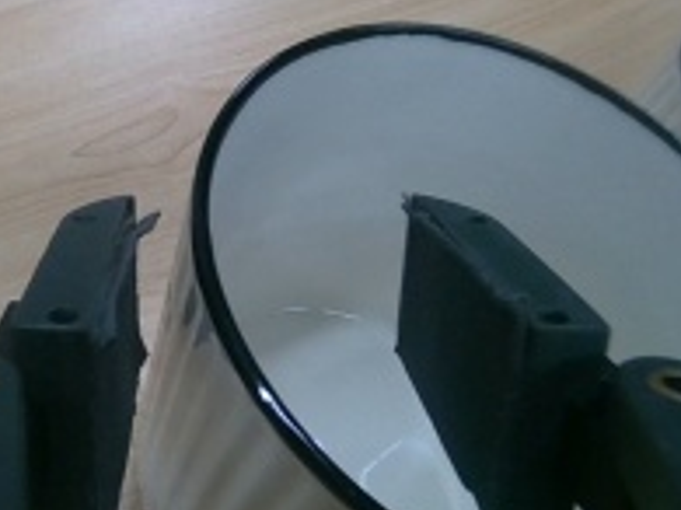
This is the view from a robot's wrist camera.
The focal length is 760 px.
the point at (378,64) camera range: 0.127 m
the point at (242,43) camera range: 0.253 m
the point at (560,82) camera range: 0.134 m
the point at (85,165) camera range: 0.206 m
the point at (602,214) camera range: 0.140 m
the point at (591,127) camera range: 0.135 m
